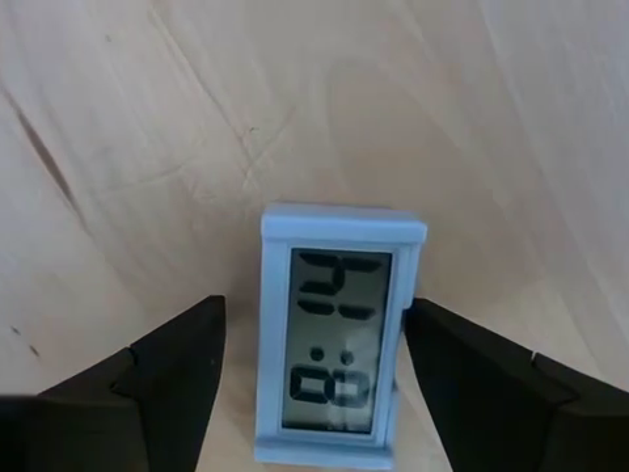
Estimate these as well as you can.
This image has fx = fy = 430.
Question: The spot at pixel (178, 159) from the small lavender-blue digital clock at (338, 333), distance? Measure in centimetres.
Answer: Approx. 6.0cm.

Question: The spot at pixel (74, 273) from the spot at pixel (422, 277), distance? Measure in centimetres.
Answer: Approx. 9.6cm.

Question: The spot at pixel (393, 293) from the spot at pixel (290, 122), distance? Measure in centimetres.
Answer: Approx. 4.9cm.

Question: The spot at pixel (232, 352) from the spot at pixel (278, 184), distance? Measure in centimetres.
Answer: Approx. 5.0cm.

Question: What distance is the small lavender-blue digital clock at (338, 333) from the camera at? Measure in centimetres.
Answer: Approx. 10.3cm.

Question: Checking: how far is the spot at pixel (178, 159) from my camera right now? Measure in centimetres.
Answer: Approx. 10.7cm.

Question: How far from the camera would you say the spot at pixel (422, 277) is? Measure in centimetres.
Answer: Approx. 11.8cm.

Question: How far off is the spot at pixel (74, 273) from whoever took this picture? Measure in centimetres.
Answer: Approx. 11.2cm.

